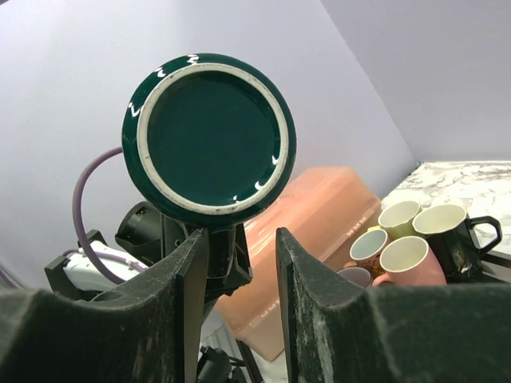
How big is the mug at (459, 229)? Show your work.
Physical size ≈ 11.0 cm
Opposite edges: (442, 204), (481, 262)
Apparent size = √((481 - 442)² + (262 - 204)²) = 70 px
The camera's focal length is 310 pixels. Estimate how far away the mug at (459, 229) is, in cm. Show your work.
Depth = focal length · physical size / apparent size = 310 · 11.0 / 70 = 48.7 cm
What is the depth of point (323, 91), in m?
0.88
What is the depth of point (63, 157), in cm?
72.4
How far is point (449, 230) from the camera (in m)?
0.48
